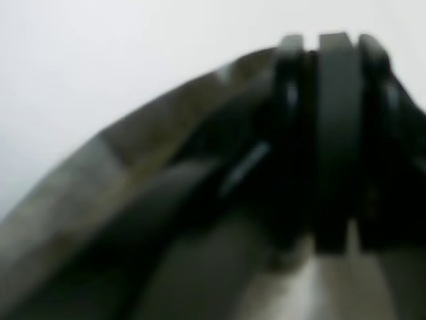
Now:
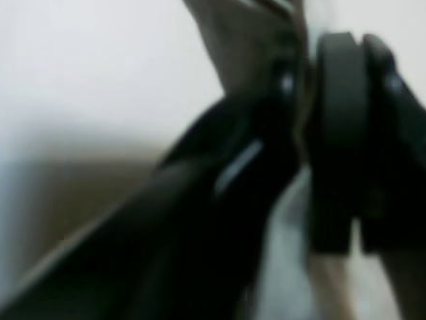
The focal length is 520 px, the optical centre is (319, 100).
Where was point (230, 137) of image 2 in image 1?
on the gripper
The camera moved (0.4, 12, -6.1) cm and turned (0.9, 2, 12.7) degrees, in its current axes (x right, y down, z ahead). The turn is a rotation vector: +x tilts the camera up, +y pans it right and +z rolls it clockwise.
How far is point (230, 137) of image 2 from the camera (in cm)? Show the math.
In image 1: it moves with the camera, so can't triangulate
Estimated depth: about 8.8 cm
